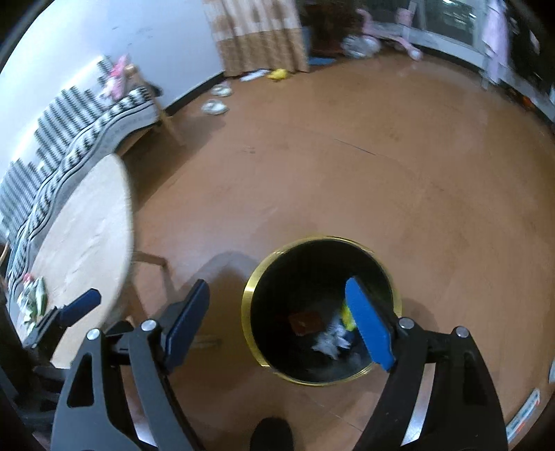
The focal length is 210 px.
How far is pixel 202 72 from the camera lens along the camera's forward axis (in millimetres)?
1552

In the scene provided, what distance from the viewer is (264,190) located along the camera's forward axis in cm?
79.3

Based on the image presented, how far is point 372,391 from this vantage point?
38.6 cm

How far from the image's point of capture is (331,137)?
0.87 m

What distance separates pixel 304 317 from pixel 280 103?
117.5cm

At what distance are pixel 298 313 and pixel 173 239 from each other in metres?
0.58

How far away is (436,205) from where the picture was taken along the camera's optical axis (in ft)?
1.94

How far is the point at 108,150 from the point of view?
771 mm

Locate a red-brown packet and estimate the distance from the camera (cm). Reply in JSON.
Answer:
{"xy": [307, 320], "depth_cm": 47.5}

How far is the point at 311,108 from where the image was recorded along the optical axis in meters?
1.03

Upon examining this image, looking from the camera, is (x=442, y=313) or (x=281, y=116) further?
(x=281, y=116)

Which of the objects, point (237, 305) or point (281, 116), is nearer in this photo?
point (237, 305)

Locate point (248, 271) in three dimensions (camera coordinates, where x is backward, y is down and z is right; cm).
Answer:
(-64.3, 13.3, -9.1)

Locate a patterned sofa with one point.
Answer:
(69, 146)

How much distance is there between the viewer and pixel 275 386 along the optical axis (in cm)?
45.4

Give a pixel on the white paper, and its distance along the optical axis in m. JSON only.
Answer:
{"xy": [330, 341], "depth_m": 0.438}

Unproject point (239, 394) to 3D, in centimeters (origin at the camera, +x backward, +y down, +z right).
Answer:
(-45.8, 47.1, -11.1)

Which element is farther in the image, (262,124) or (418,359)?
(262,124)

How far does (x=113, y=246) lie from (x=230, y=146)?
90.2cm

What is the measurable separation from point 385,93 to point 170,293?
1536mm
